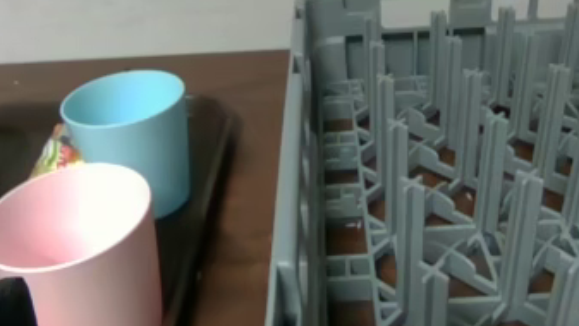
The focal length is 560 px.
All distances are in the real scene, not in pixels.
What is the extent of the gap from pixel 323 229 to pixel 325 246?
0.011 metres

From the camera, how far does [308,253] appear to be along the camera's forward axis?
24.7 centimetres

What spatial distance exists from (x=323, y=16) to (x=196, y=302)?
26.0 centimetres

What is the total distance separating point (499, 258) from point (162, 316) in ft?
0.619

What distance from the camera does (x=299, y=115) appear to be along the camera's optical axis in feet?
0.949

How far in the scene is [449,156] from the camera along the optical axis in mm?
410

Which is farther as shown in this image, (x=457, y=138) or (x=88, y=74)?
(x=88, y=74)

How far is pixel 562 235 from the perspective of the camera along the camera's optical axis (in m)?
0.315

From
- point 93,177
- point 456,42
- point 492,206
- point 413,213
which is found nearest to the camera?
point 413,213

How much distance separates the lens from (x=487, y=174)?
31.1 cm

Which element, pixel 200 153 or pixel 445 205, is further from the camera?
pixel 200 153

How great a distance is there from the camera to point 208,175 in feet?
1.385

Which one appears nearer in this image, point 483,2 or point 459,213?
point 459,213

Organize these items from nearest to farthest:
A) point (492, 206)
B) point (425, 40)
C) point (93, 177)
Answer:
1. point (93, 177)
2. point (492, 206)
3. point (425, 40)

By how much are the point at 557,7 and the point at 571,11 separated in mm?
57

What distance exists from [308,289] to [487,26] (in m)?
0.333

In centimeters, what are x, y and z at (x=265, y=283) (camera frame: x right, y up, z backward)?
(-1.3, -7.0, -33.4)

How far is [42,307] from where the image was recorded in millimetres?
255

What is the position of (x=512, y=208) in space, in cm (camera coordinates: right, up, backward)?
(10.8, -2.2, -26.5)

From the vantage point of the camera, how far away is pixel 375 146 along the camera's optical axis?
1.358 feet

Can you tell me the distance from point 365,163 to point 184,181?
0.422ft

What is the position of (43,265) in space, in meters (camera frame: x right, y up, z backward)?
(-0.123, -0.051, -0.293)

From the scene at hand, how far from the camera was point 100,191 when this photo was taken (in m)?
0.295
